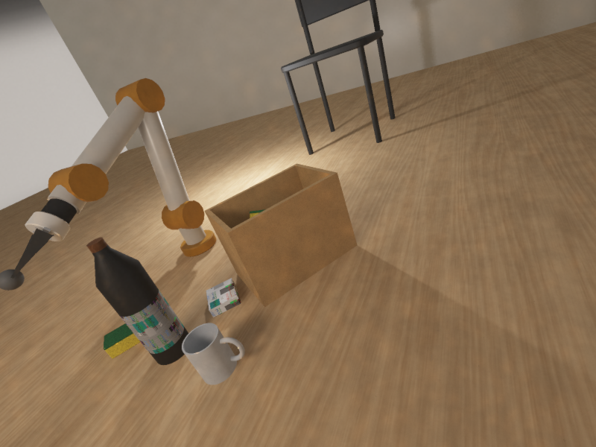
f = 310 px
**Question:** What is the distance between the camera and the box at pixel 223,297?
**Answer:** 80.4 cm

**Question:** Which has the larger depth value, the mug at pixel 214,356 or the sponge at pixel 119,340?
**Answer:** the sponge

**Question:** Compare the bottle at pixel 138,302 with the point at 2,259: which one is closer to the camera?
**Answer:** the bottle at pixel 138,302

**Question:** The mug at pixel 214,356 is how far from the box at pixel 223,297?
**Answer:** 22.7 cm

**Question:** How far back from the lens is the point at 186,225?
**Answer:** 105.3 cm

